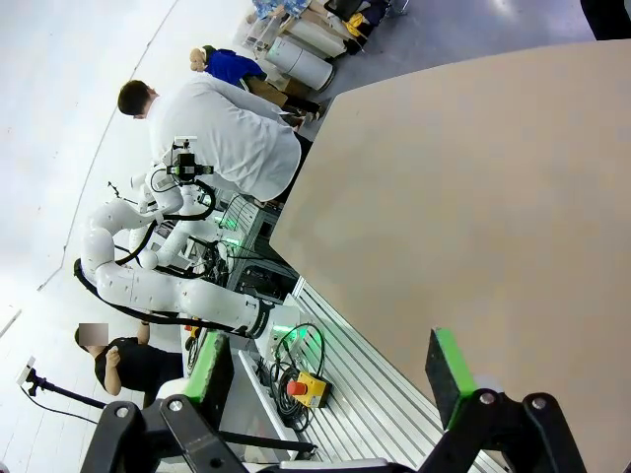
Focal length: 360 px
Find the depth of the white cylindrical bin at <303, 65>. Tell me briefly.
329.7 cm.

